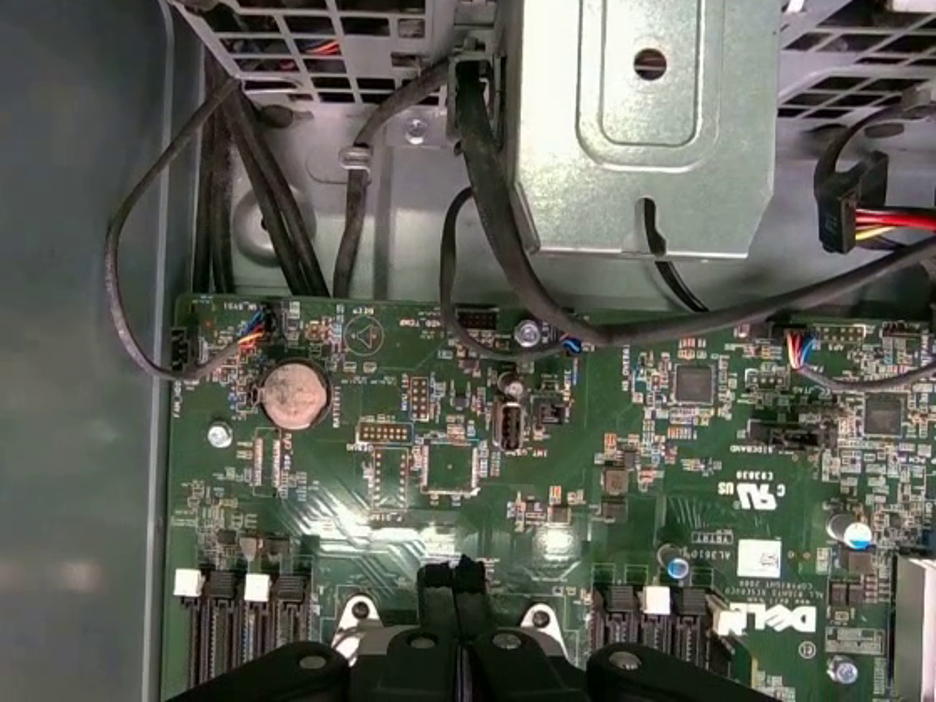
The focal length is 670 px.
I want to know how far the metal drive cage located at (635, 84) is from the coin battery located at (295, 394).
roughly 127 mm
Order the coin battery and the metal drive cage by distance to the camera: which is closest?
The closer one is the metal drive cage.
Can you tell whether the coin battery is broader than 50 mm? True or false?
False.
